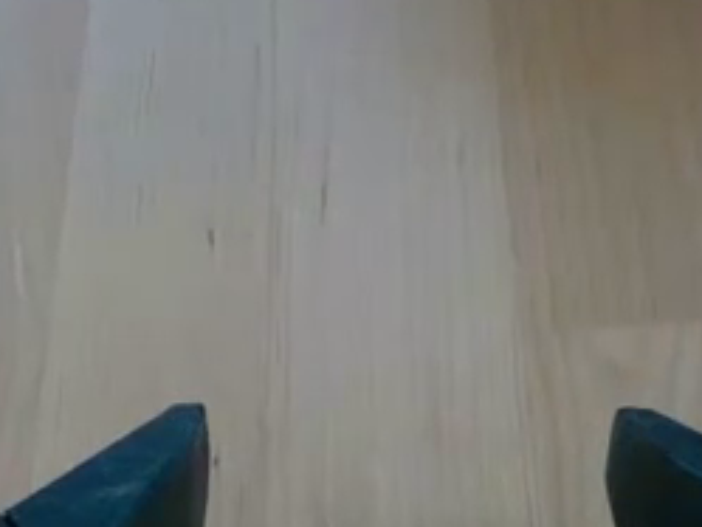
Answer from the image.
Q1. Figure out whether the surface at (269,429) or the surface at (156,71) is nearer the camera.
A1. the surface at (269,429)

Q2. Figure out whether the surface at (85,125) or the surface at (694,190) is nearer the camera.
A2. the surface at (694,190)

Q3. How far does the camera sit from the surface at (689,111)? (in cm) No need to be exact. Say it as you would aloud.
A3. eighteen centimetres

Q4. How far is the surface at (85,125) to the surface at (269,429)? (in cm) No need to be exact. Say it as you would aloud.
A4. nine centimetres

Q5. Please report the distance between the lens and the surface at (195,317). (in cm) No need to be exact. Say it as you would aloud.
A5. eighteen centimetres

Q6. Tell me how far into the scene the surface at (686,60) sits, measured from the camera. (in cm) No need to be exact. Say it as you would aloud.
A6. nineteen centimetres

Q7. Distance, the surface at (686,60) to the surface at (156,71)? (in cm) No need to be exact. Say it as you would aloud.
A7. eleven centimetres

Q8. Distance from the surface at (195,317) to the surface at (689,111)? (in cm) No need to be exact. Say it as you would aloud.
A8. eleven centimetres

